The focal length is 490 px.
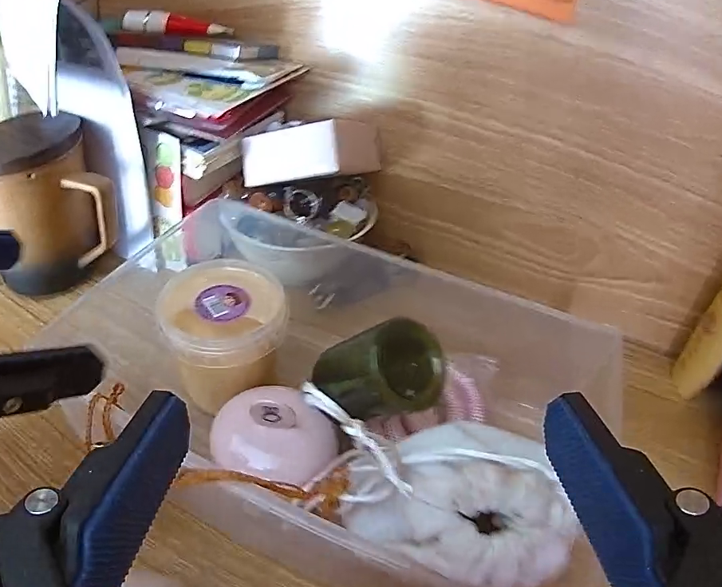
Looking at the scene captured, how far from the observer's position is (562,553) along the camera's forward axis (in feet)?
0.45

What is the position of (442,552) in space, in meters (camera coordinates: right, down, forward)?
(0.025, 0.081, 0.137)

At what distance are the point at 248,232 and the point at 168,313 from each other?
0.308ft

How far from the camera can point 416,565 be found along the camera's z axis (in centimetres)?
14.2

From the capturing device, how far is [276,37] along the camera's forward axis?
33.7 cm

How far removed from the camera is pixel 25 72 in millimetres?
241

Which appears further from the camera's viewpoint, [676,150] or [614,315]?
[614,315]

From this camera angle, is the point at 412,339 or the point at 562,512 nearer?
the point at 562,512

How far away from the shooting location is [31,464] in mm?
214

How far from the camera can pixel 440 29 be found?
0.951ft

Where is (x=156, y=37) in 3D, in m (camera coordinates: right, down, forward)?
(-0.157, -0.194, 0.316)

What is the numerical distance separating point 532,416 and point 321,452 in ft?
0.46

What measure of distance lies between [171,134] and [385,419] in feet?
0.74

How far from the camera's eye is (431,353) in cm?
21.0

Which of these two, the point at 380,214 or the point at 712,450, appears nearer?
the point at 712,450

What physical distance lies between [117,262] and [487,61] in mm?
309

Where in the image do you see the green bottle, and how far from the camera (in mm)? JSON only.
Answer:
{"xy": [382, 369], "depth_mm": 197}

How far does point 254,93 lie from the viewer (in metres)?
0.29
